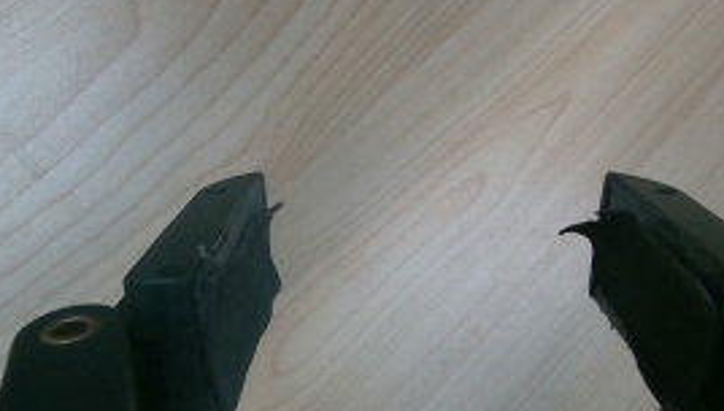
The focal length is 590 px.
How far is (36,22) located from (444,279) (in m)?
0.165

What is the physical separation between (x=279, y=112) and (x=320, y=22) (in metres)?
0.037

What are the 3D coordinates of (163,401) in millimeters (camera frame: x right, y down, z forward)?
(-27, 27, 80)

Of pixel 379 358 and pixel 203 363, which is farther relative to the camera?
pixel 379 358

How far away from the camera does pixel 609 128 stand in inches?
9.19

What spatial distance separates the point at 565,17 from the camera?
236mm

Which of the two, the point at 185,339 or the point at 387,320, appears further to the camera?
the point at 387,320

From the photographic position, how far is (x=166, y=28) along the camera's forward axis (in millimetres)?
209

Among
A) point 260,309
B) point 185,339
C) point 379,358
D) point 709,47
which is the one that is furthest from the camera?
point 709,47

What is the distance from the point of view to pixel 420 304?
0.695ft

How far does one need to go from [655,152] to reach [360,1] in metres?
0.133

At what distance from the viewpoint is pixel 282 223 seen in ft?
0.680

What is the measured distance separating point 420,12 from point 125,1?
105 mm

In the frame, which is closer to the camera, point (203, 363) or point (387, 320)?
point (203, 363)

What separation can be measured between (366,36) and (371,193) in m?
0.059

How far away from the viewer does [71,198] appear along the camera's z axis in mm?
197

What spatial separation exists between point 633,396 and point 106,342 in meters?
0.212

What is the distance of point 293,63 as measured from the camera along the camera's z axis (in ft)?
0.705

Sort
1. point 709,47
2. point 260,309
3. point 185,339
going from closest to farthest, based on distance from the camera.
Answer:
point 185,339, point 260,309, point 709,47

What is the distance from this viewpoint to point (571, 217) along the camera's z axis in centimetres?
22.6

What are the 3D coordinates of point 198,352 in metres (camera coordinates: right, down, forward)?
(-0.021, 0.019, 0.078)

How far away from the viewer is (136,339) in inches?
3.02

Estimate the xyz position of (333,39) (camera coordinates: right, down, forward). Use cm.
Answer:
(-1.0, -6.1, 21.8)
